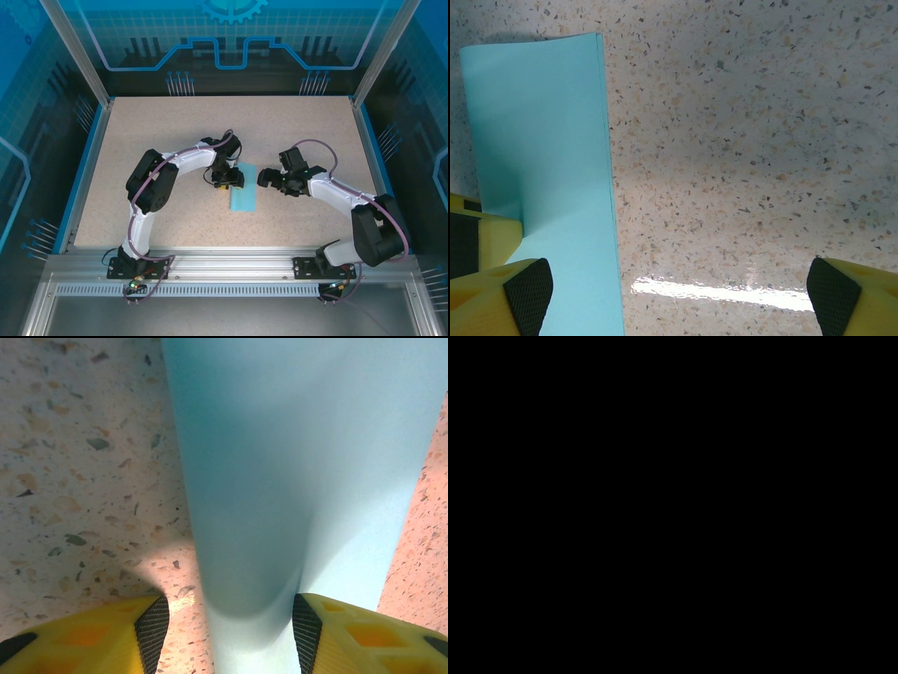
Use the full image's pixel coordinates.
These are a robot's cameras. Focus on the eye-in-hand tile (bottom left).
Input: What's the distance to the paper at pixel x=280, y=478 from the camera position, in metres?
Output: Roughly 0.080 metres.
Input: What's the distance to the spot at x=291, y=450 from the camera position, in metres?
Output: Roughly 0.077 metres.
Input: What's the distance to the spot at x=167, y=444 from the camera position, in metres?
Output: Roughly 0.067 metres.
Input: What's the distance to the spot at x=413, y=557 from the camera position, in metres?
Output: Roughly 0.131 metres.
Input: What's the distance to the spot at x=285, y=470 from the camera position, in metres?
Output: Roughly 0.079 metres.
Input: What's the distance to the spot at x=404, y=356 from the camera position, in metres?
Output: Roughly 0.076 metres.
